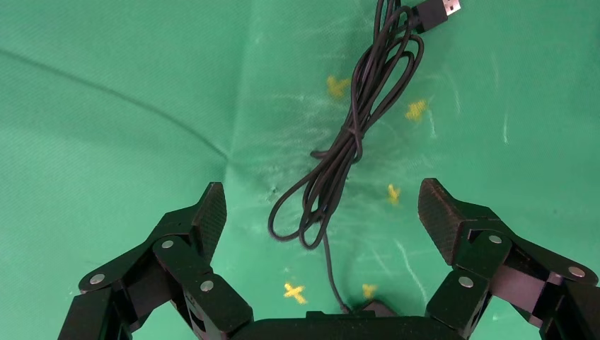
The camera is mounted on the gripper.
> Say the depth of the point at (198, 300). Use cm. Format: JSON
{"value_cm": 7.7}
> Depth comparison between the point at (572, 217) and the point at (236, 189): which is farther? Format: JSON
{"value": "point at (572, 217)"}
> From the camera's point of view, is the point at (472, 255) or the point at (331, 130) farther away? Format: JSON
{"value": "point at (331, 130)"}
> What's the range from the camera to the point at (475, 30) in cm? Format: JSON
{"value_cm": 19.0}
